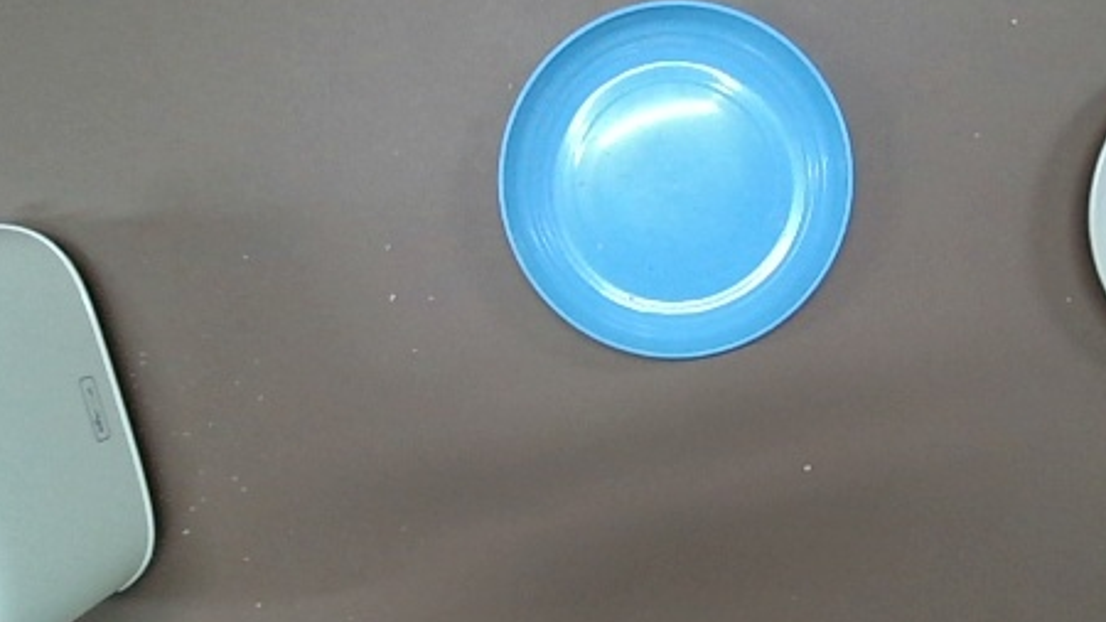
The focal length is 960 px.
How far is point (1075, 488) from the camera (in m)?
0.58
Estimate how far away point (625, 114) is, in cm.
54.7
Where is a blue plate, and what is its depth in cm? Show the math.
Location: (677, 170)
Edges: (675, 1), (675, 357)
Size in the image = 357 − 1 = 356 px
Physical size ≈ 20.1 cm
Depth = focal length × physical size ÷ size in the image = 960 × 20.1 ÷ 356 = 54.2 cm
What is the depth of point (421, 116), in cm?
55.5
